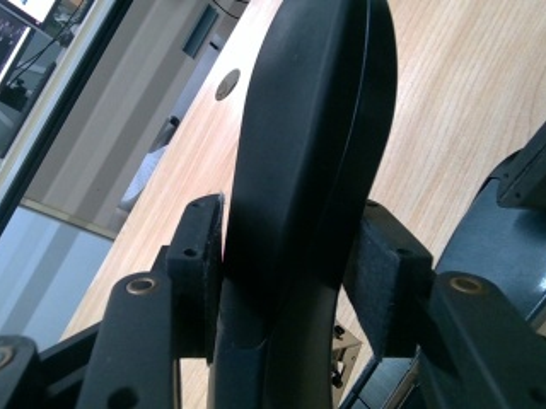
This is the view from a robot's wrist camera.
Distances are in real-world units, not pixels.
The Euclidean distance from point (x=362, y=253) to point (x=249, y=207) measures 1 in.
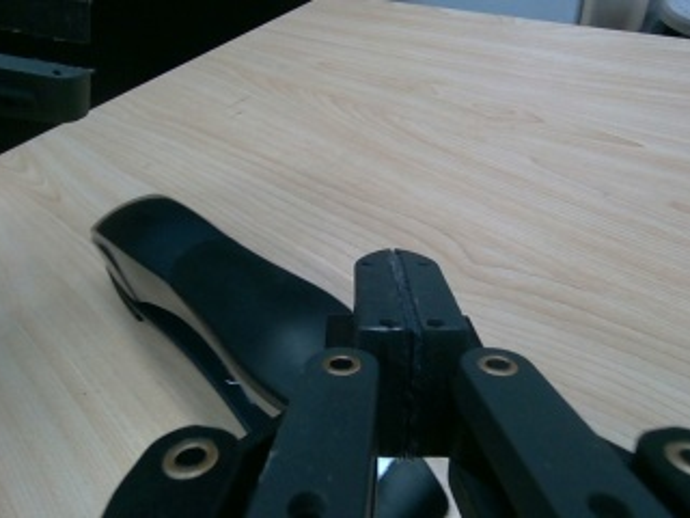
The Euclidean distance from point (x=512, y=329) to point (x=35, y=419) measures 10 in.
